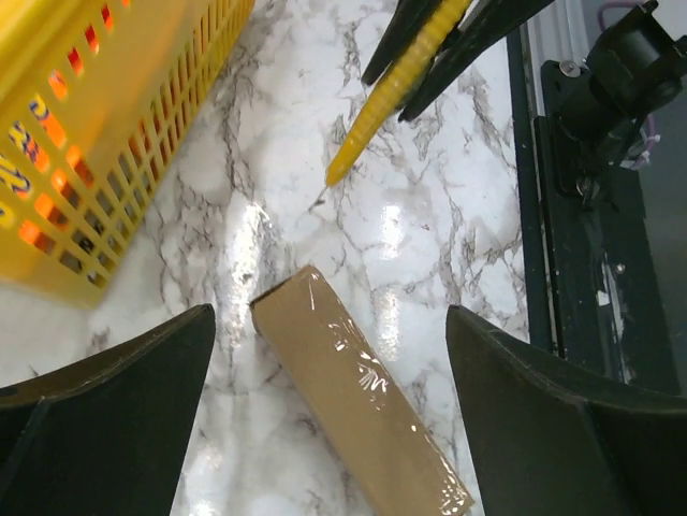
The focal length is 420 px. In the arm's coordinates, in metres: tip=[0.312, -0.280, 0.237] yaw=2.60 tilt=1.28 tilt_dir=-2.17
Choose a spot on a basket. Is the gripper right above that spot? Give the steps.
Basket: at (105, 80)
Spot straight below the gripper: (302, 370)
Error right in the image ≈ -0.117 m
Error up in the image ≈ 0.137 m
Image right, in the arm's axes = (cos(yaw), sin(yaw)) = (cos(2.60), sin(2.60)) = (-0.857, 0.516)
Image up, in the arm's axes = (-sin(yaw), cos(yaw)) = (-0.516, -0.857)
Move = error right × image right + error up × image up = -0.117 × (-0.857, 0.516) + 0.137 × (-0.516, -0.857) = (0.030, -0.178) m
New position = tip + move = (0.312, -0.280) + (0.030, -0.178) = (0.342, -0.458) m
Distance to move = √(0.030² + (-0.178)²) = 0.181 m
Lined up (within 0.02 m)? 0.181 ≥ 0.02, so no
